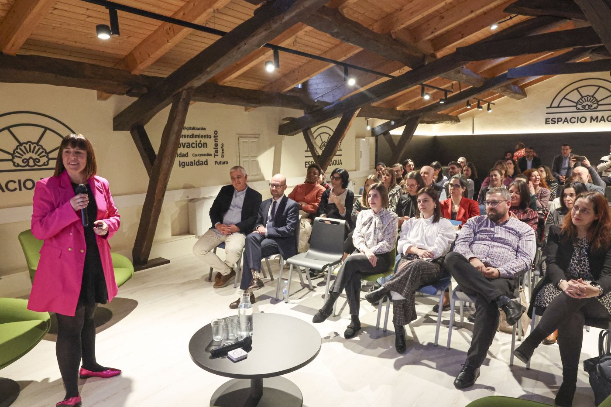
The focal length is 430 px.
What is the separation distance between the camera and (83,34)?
4.40m

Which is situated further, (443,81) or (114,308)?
(443,81)

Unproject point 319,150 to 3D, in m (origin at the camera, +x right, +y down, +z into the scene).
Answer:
(0.28, -1.10, 8.82)

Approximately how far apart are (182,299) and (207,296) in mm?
255

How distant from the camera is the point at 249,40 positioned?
169 inches

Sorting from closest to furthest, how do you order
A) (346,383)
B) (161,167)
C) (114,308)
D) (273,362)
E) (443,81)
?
1. (273,362)
2. (346,383)
3. (114,308)
4. (161,167)
5. (443,81)

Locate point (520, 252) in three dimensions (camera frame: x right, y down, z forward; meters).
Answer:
(1.57, 0.36, 3.12)

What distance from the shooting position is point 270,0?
162 inches

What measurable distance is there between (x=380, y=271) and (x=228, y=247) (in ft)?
5.90

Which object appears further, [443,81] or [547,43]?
[443,81]

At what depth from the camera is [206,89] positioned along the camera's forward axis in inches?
230

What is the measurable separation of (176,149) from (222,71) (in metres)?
1.41

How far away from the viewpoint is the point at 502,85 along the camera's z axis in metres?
9.12

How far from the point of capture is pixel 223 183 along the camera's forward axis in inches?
278

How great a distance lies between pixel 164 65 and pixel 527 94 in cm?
1041

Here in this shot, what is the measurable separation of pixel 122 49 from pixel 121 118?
34.9 inches

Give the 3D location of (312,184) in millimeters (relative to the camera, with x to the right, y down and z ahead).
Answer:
(95, -252, 5598)

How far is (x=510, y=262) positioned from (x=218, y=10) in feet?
12.4

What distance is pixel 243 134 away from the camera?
24.0 ft

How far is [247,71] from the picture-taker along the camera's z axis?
20.9ft

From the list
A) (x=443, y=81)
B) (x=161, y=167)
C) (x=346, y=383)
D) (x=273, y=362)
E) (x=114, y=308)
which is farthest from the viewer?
(x=443, y=81)

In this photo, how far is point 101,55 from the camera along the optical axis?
488 cm

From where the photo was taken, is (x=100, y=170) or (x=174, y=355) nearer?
(x=174, y=355)
